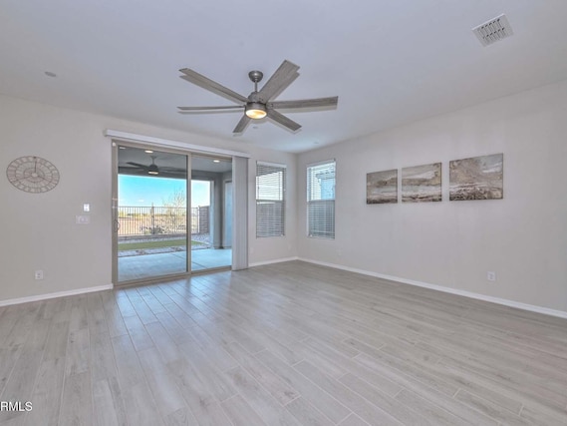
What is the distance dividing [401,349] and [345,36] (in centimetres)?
288

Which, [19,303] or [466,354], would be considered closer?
[466,354]

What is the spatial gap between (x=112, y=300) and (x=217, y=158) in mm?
3240

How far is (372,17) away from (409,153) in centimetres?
289

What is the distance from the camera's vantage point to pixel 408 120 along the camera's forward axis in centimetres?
427

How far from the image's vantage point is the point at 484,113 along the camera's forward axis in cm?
360

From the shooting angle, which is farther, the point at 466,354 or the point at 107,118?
the point at 107,118

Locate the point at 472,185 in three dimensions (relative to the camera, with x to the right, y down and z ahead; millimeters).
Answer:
(2774, -410, 3705)

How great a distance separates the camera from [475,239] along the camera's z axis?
3.69 metres

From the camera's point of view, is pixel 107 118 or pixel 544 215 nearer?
pixel 544 215

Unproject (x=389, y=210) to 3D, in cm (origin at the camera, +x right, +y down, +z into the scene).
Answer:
(199, -6, 473)

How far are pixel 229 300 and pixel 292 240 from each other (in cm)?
325

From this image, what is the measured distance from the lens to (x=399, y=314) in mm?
3100

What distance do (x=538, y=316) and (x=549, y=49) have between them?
9.66 feet

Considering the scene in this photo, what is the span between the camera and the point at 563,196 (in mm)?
3048

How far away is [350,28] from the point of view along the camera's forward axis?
2.13 m

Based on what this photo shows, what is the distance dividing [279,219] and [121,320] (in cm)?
410

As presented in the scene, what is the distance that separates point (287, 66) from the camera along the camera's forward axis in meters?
1.95

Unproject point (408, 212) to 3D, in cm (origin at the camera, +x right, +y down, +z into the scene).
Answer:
(221, -2, 447)

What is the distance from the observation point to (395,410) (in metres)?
1.61

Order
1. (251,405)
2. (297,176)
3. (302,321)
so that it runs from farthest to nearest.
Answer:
(297,176), (302,321), (251,405)

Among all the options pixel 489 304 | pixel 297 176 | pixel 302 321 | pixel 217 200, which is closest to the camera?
pixel 302 321

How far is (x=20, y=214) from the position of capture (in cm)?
338
